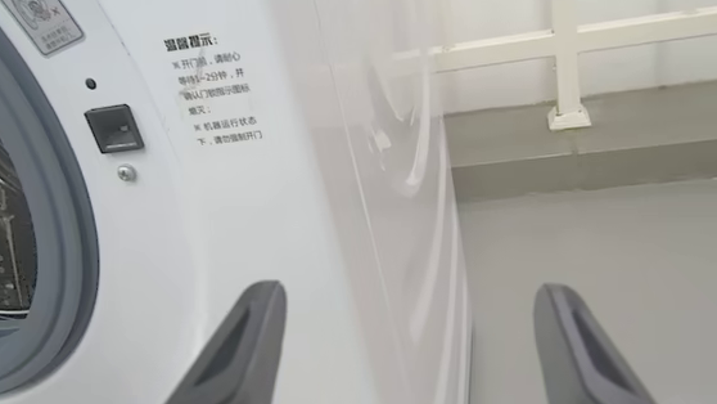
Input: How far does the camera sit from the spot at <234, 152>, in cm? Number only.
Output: 27.4
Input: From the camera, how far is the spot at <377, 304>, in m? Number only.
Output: 0.341
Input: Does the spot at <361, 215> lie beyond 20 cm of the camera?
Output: yes
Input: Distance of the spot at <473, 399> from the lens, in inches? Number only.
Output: 28.3
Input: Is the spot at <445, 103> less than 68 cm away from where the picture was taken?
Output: no
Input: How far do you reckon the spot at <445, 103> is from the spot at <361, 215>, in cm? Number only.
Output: 103.1
